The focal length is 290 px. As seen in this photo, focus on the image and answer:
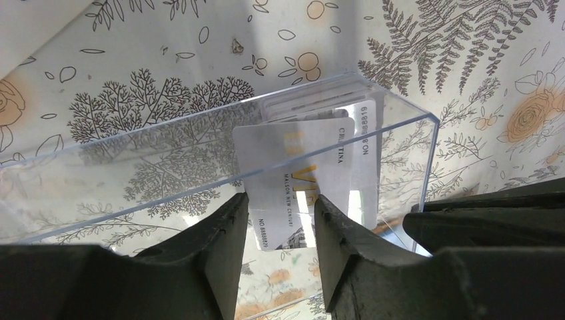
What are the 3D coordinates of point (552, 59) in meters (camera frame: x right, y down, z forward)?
(0.185, -0.071, 0.196)

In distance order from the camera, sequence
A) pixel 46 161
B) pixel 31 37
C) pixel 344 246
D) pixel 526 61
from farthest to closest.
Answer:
pixel 526 61 > pixel 46 161 > pixel 31 37 > pixel 344 246

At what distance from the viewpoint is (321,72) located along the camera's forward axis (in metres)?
0.153

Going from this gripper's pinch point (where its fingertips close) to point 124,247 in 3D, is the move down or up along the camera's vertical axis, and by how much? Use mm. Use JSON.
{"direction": "down", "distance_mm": 34}

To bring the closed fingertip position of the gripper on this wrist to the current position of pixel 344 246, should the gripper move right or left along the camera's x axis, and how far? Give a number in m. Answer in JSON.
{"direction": "right", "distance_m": 0.019}

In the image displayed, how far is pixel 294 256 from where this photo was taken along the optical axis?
232 millimetres

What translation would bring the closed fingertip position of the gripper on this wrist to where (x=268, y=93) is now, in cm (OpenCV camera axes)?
(-0.6, -5.5, 0.1)

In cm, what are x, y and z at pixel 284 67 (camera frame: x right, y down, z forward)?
(0.0, -4.9, 14.5)

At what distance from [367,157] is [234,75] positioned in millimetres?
78

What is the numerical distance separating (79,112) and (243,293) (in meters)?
0.183

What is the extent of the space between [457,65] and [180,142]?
0.171 metres

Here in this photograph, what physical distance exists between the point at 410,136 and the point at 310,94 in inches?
3.49

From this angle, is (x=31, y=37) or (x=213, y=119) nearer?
(x=31, y=37)

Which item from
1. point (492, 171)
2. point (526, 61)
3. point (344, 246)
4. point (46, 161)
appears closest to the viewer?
point (344, 246)

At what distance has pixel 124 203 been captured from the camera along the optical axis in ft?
0.528

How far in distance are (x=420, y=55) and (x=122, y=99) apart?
0.161 m

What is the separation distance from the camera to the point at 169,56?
0.128 meters

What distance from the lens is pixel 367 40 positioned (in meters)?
0.150

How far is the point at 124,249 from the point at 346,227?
0.150m

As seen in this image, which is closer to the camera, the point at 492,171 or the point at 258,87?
the point at 258,87

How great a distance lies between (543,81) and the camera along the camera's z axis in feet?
0.674

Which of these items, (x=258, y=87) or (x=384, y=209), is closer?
(x=258, y=87)

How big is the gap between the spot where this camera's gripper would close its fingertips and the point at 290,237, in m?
0.030

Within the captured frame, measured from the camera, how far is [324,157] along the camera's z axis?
0.451ft

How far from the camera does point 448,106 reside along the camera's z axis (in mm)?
192

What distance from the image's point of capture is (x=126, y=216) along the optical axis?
0.544 ft

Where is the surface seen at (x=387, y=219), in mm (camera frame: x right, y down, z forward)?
(88, 48, 242)
